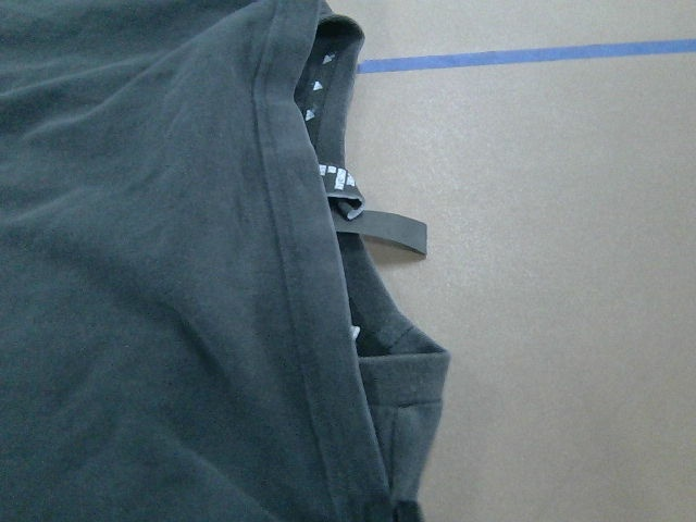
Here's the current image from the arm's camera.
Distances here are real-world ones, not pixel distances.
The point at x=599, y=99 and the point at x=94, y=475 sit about 274 mm from each other.
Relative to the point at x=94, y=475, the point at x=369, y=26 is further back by 122 mm.
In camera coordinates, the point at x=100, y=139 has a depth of 228 mm.
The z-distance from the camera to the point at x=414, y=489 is 164 mm.
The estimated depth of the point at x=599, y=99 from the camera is 254 mm.
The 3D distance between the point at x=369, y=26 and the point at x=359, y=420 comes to 222 mm.
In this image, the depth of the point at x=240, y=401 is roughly 172 mm.
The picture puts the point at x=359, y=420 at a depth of 168 mm.
